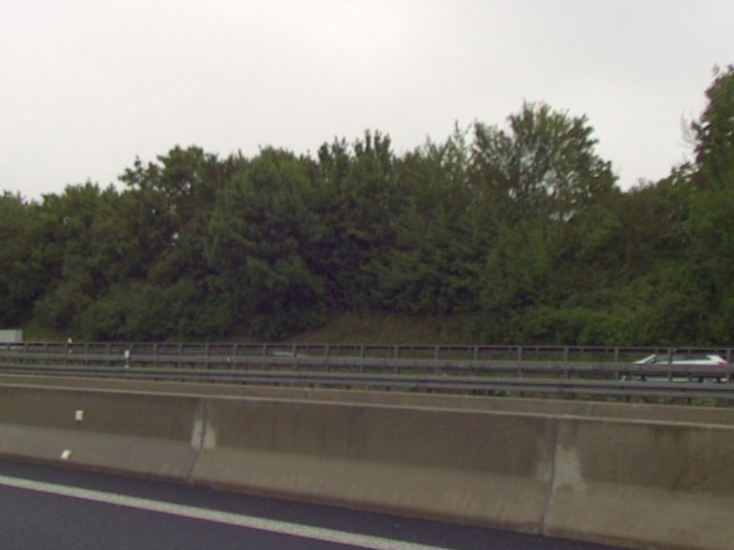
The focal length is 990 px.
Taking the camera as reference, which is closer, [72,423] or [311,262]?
[72,423]

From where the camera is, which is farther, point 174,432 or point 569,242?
point 569,242

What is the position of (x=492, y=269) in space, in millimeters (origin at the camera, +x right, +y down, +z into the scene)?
(5911, -246, 49007)

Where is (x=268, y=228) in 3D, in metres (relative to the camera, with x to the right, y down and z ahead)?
(-5.47, -2.47, 54.33)

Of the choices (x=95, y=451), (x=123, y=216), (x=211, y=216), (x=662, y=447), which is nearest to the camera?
(x=662, y=447)

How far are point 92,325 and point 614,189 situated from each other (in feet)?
111

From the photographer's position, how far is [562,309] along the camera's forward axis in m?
47.4

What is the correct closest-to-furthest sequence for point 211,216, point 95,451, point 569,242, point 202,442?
point 202,442
point 95,451
point 569,242
point 211,216

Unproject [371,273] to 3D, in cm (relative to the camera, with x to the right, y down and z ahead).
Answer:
(15, -5, 5541)

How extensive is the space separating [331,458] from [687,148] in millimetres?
43873

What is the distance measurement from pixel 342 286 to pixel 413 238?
20.3 feet

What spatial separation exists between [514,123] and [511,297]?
35.1 feet

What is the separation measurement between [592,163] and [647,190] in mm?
3413

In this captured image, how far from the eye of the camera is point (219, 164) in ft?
224

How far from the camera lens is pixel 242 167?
64.1 m

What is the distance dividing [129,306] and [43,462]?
182 ft

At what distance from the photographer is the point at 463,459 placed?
24.9 ft

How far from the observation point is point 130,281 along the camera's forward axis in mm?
68674

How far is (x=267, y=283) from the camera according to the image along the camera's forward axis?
5396 cm

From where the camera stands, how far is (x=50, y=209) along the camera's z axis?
247ft

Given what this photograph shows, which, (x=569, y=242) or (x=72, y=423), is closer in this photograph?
(x=72, y=423)

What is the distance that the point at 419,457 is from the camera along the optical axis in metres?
7.79

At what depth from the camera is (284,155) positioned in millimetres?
65571
